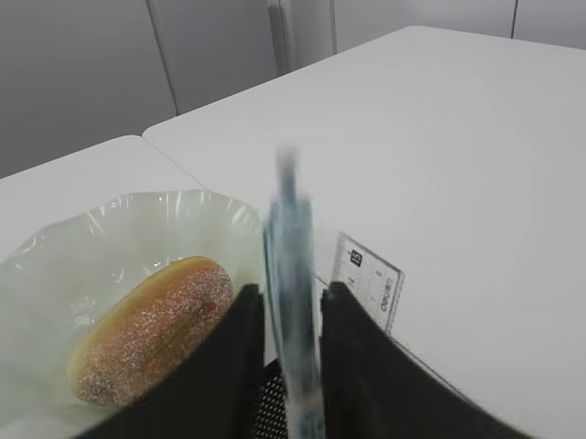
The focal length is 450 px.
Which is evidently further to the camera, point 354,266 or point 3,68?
point 3,68

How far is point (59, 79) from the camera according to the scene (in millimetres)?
944

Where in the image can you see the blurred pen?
(293, 274)

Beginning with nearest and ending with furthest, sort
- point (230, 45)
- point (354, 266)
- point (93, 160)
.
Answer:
point (354, 266), point (93, 160), point (230, 45)

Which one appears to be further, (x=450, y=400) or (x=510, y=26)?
(x=510, y=26)

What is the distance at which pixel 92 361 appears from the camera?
262 mm

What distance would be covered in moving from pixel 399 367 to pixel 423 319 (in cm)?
26.1

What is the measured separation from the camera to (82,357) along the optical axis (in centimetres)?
26.7

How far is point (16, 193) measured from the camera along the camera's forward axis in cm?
55.5

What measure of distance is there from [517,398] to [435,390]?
0.787 ft

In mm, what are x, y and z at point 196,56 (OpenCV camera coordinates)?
(-246, -365, 1126)

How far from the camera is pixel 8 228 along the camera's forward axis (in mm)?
488

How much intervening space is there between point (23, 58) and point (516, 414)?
1.00 m

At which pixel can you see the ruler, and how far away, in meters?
[371, 279], 0.154 meters

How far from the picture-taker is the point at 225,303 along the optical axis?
31.0 cm

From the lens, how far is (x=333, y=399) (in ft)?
0.33

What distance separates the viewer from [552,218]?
394mm

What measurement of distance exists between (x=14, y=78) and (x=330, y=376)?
1.01 metres

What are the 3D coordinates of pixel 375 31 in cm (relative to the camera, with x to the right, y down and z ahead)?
(19.2, -40.6, 107.3)
